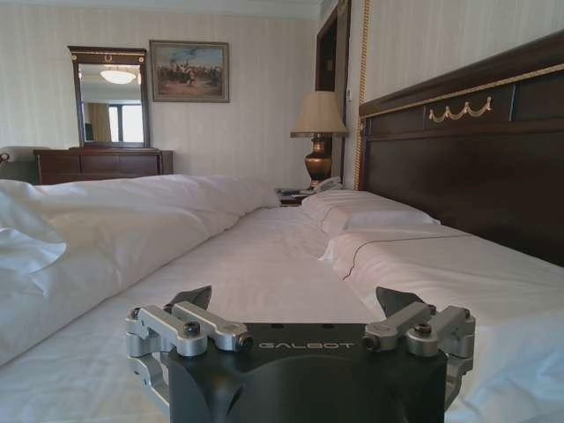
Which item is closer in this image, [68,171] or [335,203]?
[335,203]

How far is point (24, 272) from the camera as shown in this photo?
1.977 feet

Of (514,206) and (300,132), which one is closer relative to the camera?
(514,206)

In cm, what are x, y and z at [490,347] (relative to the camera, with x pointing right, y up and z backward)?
(27.9, -17.6, -44.8)

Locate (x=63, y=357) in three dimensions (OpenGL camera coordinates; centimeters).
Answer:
(-34.2, -23.0, -54.4)

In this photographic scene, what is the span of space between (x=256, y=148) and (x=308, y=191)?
1470 mm

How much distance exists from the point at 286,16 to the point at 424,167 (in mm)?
2841

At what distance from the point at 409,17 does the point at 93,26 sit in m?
3.137

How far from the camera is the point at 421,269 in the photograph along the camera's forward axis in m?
0.678

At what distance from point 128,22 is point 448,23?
3203 millimetres

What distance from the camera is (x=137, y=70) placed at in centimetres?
344.7

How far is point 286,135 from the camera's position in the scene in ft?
12.287

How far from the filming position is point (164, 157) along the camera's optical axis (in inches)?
130.69

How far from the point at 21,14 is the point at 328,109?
3169 millimetres

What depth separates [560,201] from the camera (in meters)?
0.796

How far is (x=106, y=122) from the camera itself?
3.524 meters

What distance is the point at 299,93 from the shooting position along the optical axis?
3677 mm

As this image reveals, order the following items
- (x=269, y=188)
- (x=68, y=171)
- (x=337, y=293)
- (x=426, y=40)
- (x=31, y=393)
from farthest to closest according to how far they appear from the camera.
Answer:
(x=68, y=171), (x=269, y=188), (x=426, y=40), (x=337, y=293), (x=31, y=393)

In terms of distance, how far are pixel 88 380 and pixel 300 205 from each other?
157.3cm

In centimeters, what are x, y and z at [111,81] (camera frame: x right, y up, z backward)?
(-167.7, 133.1, -344.5)

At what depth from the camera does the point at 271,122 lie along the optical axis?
3697mm

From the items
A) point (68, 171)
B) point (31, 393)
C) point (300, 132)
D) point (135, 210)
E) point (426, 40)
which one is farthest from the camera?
point (68, 171)

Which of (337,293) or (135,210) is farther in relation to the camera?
(135,210)
